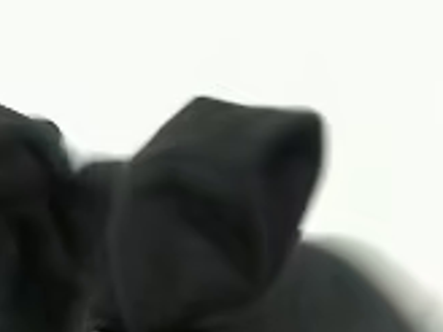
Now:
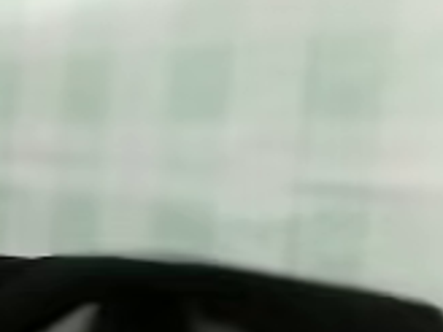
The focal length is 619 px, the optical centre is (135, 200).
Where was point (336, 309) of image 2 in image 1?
out of view
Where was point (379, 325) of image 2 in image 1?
out of view
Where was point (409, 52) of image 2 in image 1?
out of view
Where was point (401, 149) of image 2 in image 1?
out of view
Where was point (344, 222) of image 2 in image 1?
out of view
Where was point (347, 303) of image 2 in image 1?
out of view
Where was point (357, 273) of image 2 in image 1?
out of view
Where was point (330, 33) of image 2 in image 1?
out of view
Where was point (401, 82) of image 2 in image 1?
out of view
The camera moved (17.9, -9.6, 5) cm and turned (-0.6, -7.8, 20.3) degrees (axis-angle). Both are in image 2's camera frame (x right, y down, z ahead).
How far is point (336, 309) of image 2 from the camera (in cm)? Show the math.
In image 1: out of view, so can't triangulate
Estimated depth ~ 28.2 cm
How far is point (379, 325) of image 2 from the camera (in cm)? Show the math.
In image 1: out of view, so can't triangulate
Estimated depth ~ 27.2 cm
